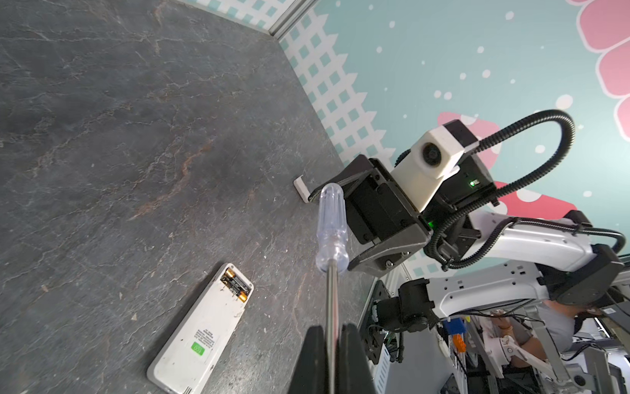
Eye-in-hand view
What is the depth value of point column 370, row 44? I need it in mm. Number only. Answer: 724
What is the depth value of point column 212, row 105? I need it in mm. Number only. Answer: 465
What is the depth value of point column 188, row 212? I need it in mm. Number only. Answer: 354
